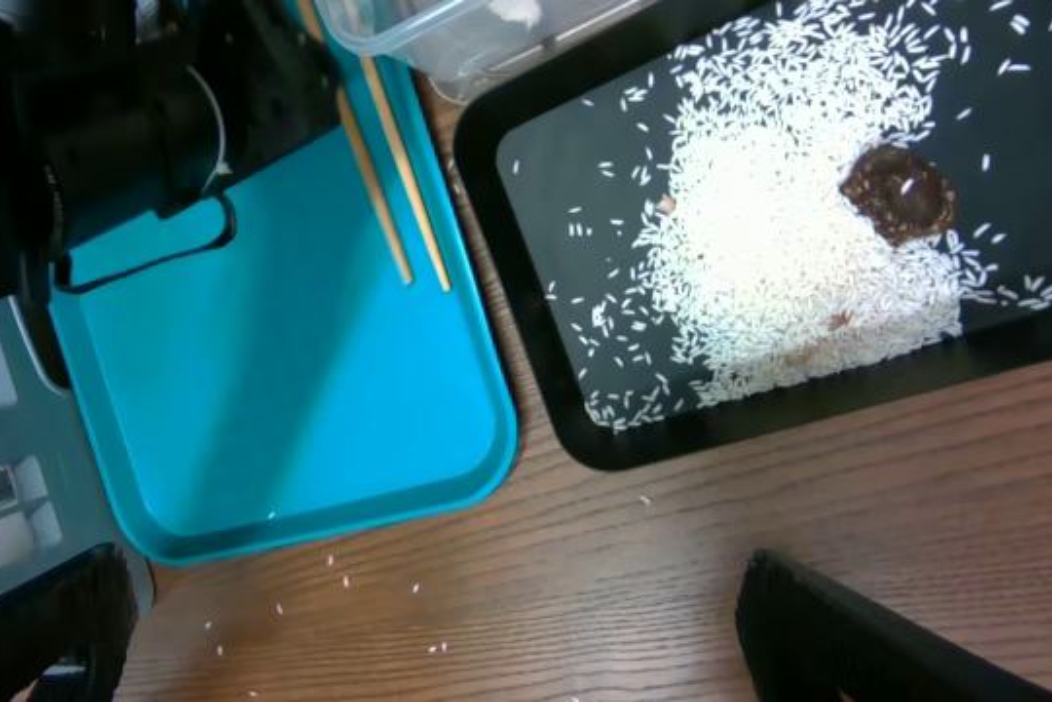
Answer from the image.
measured distance the black tray at [597, 439] to the brown scrap at [901, 190]	17 cm.
the brown scrap end-to-end length	4 cm.
depth at the teal tray at [302, 390]	39 cm.
